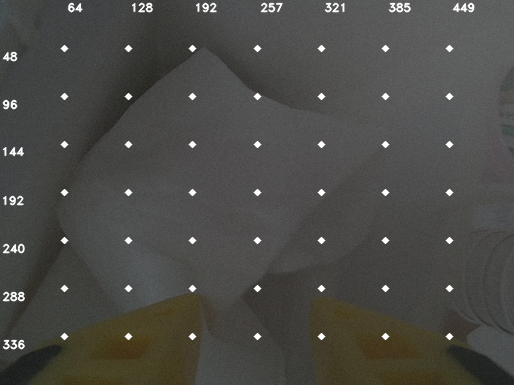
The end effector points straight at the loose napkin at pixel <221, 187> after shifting 13 mm left and 15 mm up.
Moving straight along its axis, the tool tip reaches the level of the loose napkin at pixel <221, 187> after 43 mm.
